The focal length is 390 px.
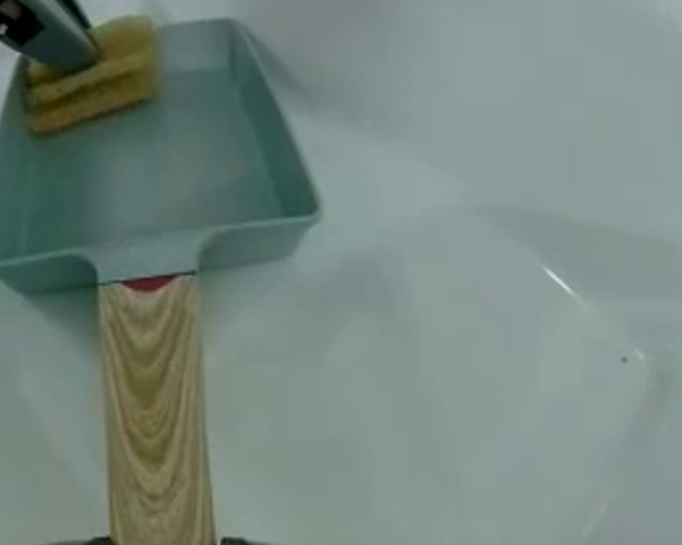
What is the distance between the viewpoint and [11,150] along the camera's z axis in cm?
17.1

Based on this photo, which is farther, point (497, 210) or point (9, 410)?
point (497, 210)

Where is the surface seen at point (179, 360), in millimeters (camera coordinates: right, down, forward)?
(-50, 28, 117)

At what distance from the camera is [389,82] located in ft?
0.768

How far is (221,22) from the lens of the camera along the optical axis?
0.861 ft

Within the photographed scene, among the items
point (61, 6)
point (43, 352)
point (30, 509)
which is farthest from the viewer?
point (61, 6)

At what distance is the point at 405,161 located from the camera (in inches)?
9.72

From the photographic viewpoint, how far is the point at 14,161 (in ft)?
0.566

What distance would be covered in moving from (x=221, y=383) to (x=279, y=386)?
0.96 inches

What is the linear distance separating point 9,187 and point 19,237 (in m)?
0.030

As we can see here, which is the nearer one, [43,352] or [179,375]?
[179,375]

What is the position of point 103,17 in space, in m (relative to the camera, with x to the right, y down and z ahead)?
(-0.200, -0.262, 0.316)

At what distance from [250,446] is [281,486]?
2.0cm

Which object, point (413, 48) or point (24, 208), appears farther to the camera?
point (413, 48)

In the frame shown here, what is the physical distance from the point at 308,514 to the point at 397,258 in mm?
129

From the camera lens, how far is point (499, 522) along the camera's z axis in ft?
0.479

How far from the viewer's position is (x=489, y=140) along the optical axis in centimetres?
21.7

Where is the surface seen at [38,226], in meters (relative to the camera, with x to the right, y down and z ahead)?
(-0.157, -0.032, 0.172)

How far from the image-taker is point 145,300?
12.7 cm

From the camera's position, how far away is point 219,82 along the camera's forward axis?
0.883ft

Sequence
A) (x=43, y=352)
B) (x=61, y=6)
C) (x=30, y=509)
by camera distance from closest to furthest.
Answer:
(x=30, y=509)
(x=43, y=352)
(x=61, y=6)

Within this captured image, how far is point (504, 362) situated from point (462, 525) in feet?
0.243

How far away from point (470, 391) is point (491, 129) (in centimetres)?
12.7
